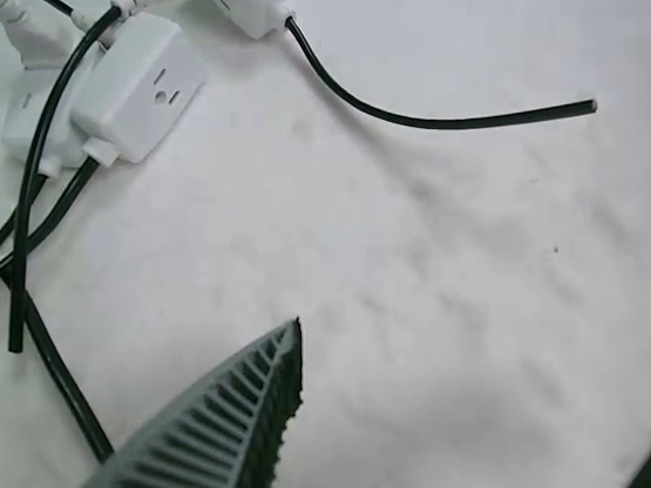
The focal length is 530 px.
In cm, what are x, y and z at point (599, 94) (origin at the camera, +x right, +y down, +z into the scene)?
(9.6, -5.3, 18.8)

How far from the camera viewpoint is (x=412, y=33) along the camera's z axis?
20.1 centimetres

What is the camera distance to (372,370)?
0.542 feet

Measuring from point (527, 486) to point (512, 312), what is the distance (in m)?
0.049

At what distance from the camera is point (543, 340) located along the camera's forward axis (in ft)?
0.536

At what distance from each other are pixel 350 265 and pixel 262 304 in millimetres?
32

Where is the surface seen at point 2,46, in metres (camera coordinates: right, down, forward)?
(-0.139, -0.085, 0.227)

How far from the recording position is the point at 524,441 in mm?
154

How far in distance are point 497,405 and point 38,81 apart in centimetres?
19.4

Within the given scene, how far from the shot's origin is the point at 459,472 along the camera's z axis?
0.504ft

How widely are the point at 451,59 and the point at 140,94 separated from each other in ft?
0.371

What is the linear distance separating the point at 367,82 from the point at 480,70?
4.1 cm

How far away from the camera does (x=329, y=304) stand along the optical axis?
174mm

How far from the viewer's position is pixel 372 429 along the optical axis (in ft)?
0.523

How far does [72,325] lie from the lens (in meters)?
0.179

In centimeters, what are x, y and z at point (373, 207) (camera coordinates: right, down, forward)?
(1.7, -1.3, 18.4)

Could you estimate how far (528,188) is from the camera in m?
0.181

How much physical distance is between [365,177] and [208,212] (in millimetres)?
57
